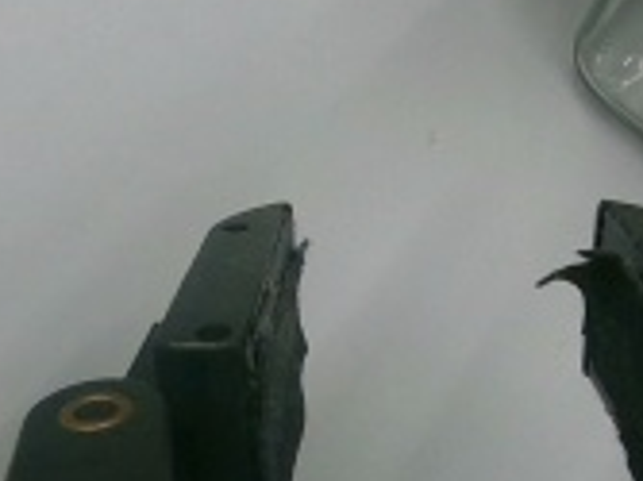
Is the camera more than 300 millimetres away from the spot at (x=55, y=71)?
No
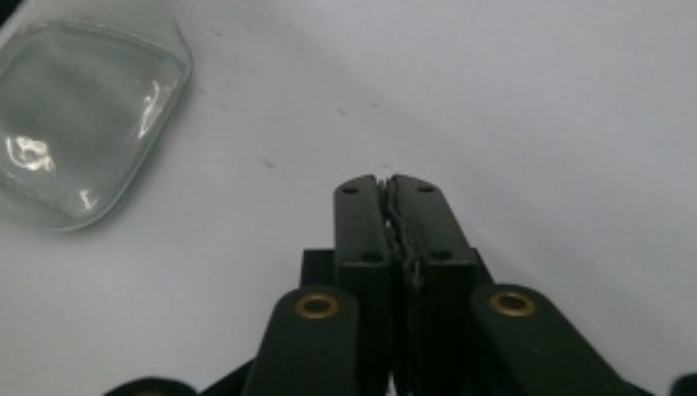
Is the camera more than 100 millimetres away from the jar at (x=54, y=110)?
Yes
